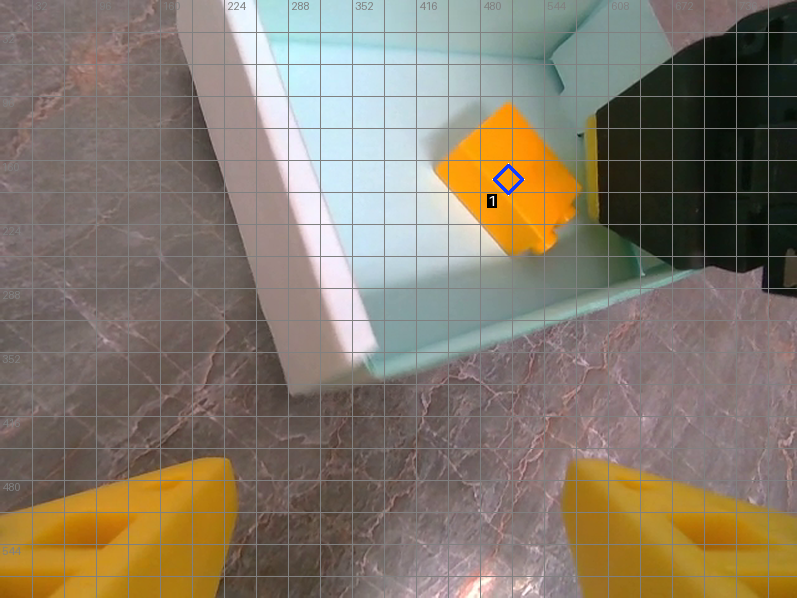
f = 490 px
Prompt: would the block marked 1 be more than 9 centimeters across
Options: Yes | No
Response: No

